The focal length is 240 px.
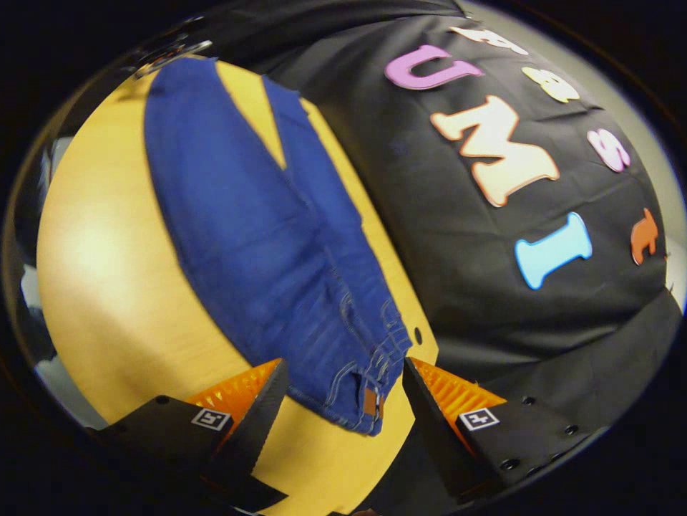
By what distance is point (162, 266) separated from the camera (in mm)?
149

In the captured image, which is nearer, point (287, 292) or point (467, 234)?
point (287, 292)

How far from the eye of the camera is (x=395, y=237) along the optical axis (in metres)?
0.760

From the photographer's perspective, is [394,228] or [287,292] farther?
[394,228]

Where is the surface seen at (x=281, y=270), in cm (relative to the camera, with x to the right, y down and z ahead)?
(-7.3, 1.7, 26.3)

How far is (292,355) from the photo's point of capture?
0.217 m

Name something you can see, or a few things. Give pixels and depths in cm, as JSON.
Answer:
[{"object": "jeans", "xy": [249, 215], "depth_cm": 25.2}]

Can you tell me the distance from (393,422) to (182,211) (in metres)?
0.493

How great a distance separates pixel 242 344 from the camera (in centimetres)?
18.1

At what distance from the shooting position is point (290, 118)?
45.8 cm

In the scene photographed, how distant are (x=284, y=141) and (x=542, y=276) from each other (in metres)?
0.849

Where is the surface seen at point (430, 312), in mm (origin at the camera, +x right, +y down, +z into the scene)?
(314, 221, 763)

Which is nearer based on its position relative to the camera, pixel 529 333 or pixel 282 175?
pixel 282 175

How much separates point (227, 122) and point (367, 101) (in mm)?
704

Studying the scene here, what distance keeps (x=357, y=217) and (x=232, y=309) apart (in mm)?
426

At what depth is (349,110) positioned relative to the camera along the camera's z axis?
762mm

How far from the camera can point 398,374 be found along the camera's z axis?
14.58 inches

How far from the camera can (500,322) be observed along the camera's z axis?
64.4cm
